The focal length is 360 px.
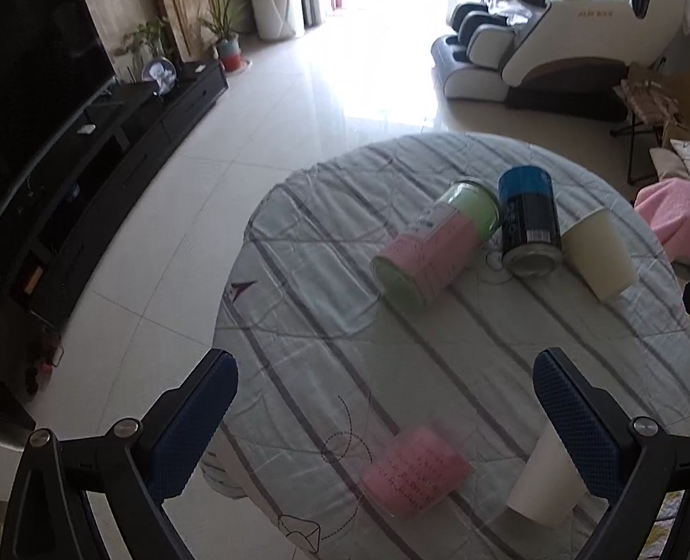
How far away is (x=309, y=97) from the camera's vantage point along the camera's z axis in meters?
1.726

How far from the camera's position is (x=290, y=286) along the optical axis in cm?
36.7

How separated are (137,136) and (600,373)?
1.775 meters

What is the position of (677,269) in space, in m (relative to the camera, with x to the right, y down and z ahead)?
(0.881, -0.002, 0.649)

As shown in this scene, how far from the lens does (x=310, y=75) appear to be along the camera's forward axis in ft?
6.077

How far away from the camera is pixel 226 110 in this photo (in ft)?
5.728

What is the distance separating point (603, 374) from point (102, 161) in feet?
5.863

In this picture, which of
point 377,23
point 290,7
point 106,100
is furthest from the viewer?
point 377,23

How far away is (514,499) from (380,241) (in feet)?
0.945

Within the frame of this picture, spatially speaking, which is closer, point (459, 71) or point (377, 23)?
point (459, 71)

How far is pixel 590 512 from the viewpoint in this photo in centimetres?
22.1

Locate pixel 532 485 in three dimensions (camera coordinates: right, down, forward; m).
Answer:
(0.138, 0.163, 0.215)

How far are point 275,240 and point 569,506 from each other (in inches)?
15.40

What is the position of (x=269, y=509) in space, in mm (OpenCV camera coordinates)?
(-73, 207, 271)

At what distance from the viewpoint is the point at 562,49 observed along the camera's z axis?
115.9cm

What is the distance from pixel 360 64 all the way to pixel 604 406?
2.235 m

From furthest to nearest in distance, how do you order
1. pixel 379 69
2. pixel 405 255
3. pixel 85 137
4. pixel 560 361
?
pixel 379 69
pixel 85 137
pixel 405 255
pixel 560 361

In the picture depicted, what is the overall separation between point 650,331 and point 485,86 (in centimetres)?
164.4

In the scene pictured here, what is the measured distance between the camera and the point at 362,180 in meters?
0.429

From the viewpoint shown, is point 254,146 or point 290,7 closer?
point 254,146

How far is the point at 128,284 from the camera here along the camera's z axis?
4.115ft

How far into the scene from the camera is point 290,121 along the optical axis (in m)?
1.631

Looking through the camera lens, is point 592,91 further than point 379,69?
No
